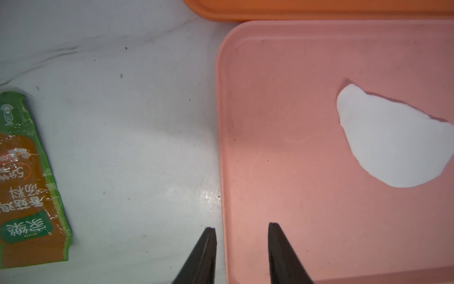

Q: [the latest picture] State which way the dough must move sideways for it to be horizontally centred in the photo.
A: left
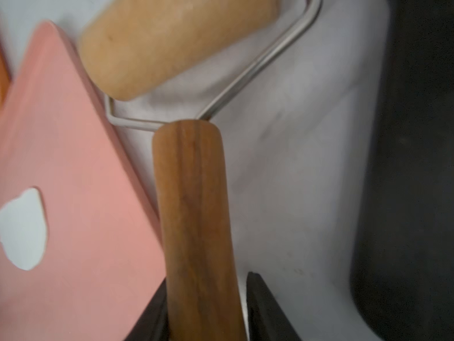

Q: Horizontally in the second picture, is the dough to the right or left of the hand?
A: left
